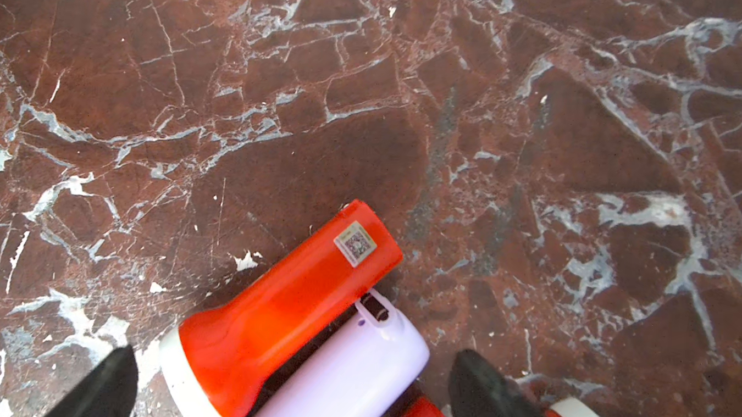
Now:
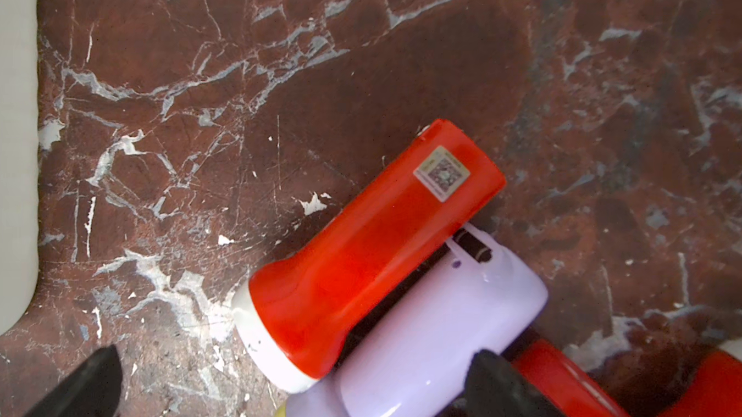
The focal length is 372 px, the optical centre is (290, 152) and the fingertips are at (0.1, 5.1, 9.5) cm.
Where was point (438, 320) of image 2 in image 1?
[343, 372]
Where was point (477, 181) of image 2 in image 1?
[382, 253]
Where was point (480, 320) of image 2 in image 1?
[376, 373]
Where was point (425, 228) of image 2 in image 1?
[339, 289]
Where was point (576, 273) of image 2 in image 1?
[453, 341]
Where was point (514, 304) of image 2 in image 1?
[404, 360]
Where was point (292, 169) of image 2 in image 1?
[231, 227]
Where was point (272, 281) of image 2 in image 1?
[203, 327]
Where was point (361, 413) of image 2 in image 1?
out of view
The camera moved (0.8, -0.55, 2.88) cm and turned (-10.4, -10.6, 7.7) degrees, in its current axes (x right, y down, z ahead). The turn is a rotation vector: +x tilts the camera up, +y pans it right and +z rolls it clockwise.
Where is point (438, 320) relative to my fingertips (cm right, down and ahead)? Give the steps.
Match in image 1: (343, 372)
Lens distortion: small, but non-square pixels can throw off triangulation
Depth ≈ 14.7 cm
Right of the camera ≈ 5.9 cm
Down from the camera ≈ 6.2 cm
From the fingertips = (right, down, depth) - fingertips = (5.9, 6.2, 14.7) - (0.1, 5.1, 9.5) = (5.8, 1.1, 5.2) cm
Would the fingertips close on that exact spot? no
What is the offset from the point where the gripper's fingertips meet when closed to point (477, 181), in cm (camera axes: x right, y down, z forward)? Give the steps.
Match in image 1: (382, 253)
Lens distortion: small, but non-square pixels can throw off triangulation
Depth ≈ 14.4 cm
Right of the camera = (x - centre x) × depth / focal length = (477 - 290) × 14.4 / 372 = 7.2 cm
Down from the camera = (y - centre y) × depth / focal length = (181 - 152) × 14.4 / 372 = 1.1 cm
From the fingertips = (right, down, depth) - fingertips = (7.2, 1.1, 14.4) - (0.1, 5.1, 9.5) = (7.1, -4.0, 4.9) cm
Would the fingertips close on that exact spot? no
